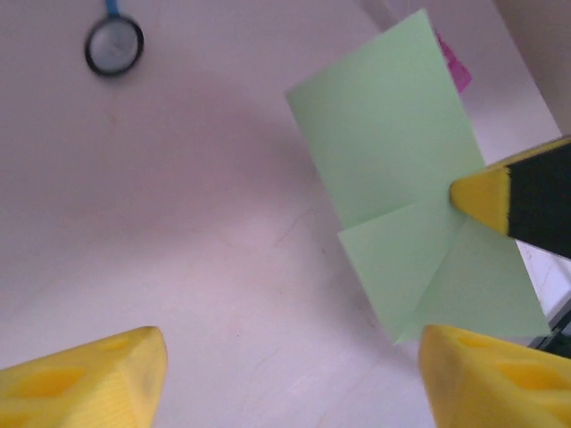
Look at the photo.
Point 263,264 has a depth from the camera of 27.2 cm.
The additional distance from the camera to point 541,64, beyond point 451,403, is 44.5 cm.
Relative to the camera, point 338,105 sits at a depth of 21.3 cm.
